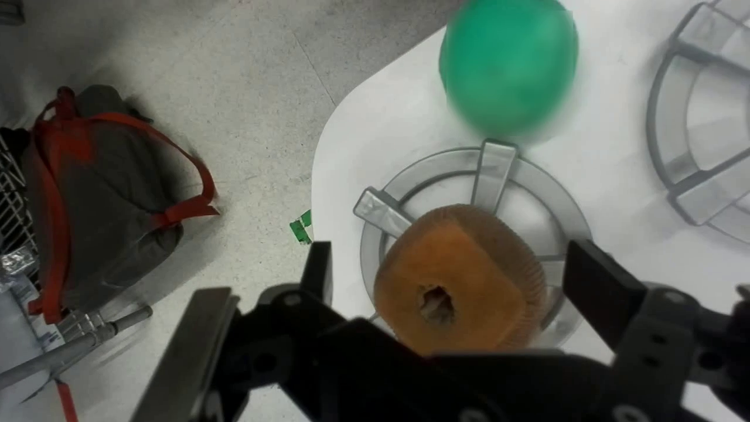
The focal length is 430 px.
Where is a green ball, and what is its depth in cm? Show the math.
Position in the image: (508, 50)
Endpoints: (439, 68), (575, 68)
Span in the image = 575 - 439 = 136 px
Physical span: about 5.7 cm
Depth = focal length * physical span / span in the image = 430 * 5.7 / 136 = 18.0 cm
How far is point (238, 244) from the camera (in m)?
0.87
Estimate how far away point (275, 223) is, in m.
0.84
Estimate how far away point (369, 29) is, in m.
0.72
